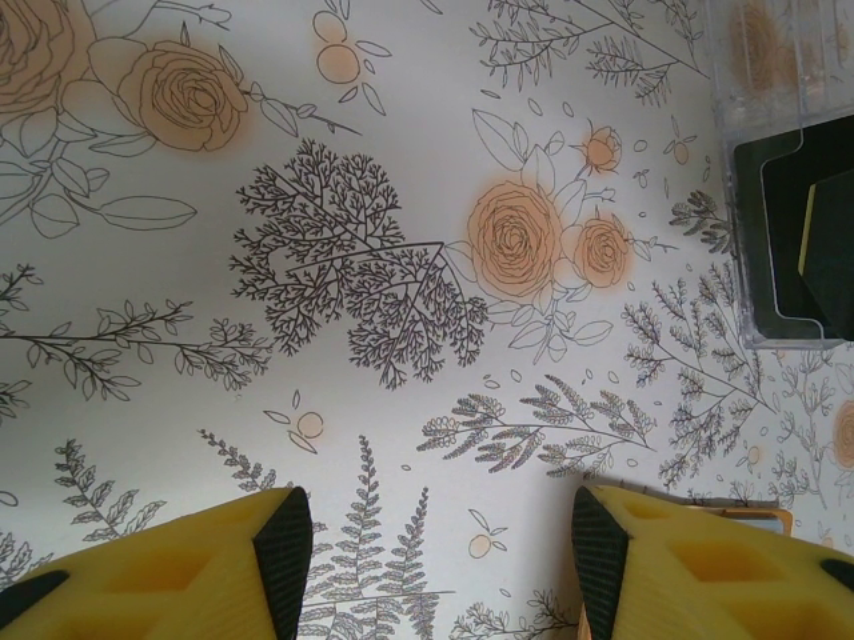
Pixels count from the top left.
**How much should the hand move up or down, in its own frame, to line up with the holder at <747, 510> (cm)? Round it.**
Down by 11 cm

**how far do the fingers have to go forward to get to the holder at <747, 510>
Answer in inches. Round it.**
4 in

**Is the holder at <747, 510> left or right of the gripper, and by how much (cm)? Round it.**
Right by 15 cm

